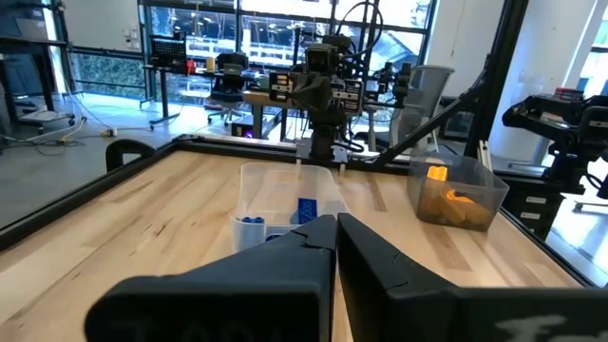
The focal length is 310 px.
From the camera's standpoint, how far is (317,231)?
88mm

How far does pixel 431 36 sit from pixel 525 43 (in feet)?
3.47

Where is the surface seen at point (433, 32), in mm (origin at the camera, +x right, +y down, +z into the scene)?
(1645, -1837, 3971)

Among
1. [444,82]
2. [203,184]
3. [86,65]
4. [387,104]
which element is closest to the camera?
[203,184]

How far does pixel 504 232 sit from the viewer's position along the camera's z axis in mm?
535

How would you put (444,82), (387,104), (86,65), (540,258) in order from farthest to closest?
1. (86,65)
2. (444,82)
3. (387,104)
4. (540,258)

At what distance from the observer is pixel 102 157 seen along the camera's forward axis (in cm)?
288.7

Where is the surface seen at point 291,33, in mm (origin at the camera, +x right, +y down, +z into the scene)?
(-202, -1781, 3890)

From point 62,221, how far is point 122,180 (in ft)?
0.50

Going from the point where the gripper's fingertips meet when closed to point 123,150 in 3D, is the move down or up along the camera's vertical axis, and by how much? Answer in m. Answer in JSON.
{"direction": "up", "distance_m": 0.069}

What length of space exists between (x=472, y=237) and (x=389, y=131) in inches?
74.71

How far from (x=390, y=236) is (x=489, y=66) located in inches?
18.99

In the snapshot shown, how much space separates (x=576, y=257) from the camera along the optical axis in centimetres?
210.3

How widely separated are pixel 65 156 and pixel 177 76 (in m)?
1.87

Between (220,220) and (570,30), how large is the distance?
461.9 centimetres

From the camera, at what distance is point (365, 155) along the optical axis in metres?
0.83

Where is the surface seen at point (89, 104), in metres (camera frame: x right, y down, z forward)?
(-3.114, -1.003, 4.363)

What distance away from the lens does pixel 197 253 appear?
39.8cm

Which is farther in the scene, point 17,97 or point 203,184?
point 17,97

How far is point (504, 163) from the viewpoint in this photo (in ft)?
12.07

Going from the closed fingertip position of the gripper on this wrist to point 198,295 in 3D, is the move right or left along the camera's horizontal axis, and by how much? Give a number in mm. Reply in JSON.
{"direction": "left", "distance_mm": 23}

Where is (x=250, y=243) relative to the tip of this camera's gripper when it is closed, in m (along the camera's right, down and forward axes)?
(-0.072, 0.057, 0.226)

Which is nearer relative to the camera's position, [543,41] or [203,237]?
[203,237]

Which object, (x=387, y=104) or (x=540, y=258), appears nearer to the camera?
(x=540, y=258)

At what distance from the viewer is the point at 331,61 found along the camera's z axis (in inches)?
22.59

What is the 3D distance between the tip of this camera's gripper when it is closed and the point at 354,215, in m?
0.44

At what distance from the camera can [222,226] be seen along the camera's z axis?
463 mm
